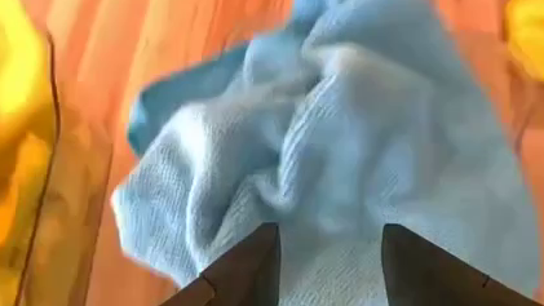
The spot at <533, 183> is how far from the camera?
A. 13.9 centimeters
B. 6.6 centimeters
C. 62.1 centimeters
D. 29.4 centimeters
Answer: D
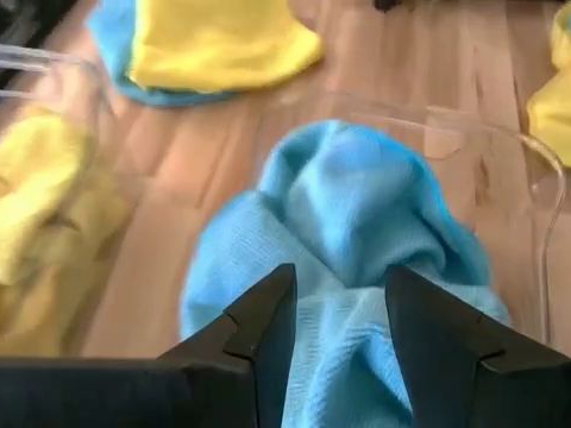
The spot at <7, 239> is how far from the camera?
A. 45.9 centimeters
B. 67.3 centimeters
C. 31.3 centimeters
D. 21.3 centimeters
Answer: D
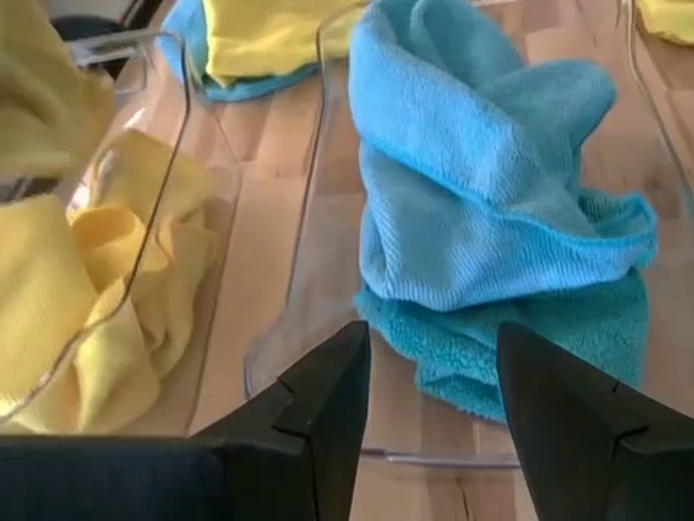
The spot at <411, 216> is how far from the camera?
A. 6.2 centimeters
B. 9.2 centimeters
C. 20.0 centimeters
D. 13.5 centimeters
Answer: C
